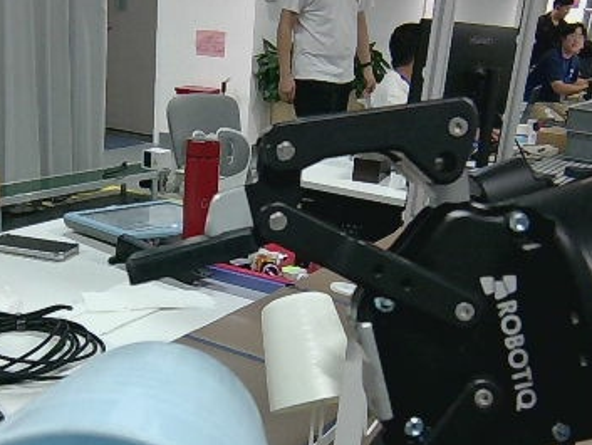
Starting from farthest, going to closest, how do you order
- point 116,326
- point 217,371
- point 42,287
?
point 42,287 → point 116,326 → point 217,371

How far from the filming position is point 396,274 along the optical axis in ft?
0.693

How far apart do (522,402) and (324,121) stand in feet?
0.316

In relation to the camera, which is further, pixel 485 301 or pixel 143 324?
pixel 143 324

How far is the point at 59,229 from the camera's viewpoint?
154.7cm

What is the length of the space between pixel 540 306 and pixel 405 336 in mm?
39

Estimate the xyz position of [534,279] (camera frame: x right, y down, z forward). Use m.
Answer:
(0.066, 0.016, 0.221)

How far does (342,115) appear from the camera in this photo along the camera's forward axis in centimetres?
21.3

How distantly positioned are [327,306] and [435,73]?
87.4cm

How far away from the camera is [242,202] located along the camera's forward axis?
0.692 feet

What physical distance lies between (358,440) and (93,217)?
1109 millimetres

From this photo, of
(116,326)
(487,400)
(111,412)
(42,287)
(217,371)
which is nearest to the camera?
(111,412)

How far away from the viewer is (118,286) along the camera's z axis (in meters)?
1.273

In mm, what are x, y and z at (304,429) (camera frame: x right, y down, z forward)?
(8, 195, 727)

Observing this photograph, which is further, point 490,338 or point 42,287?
point 42,287

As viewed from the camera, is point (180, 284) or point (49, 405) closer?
point (49, 405)

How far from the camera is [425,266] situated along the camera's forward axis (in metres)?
0.219

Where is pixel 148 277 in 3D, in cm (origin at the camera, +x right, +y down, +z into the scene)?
(-4.0, 1.5, 20.6)

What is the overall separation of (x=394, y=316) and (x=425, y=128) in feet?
0.171

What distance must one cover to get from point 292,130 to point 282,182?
0.047 ft

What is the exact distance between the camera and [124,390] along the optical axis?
15.6 centimetres

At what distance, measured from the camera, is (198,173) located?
139.8cm

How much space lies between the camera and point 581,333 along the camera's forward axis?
0.209 meters
